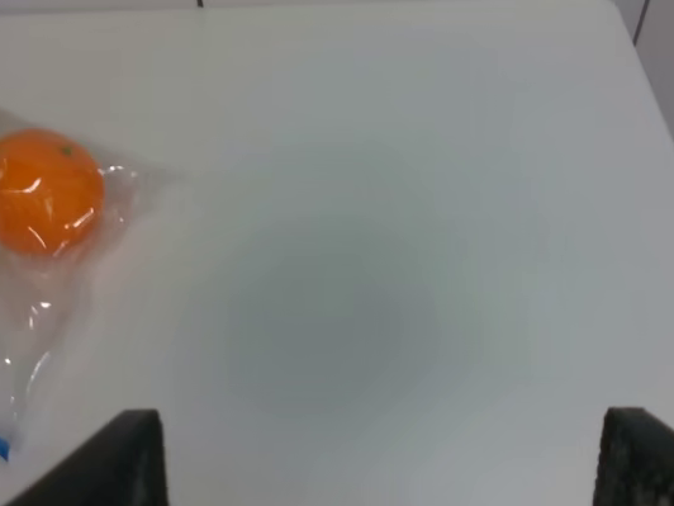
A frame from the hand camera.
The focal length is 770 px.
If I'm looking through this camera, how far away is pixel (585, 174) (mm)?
561 millimeters
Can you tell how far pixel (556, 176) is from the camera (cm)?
55.9 centimeters
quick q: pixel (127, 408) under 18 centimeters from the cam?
No
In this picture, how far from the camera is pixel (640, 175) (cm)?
56.1 centimeters
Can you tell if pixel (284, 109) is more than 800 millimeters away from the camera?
No
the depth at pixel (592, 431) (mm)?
434 millimeters
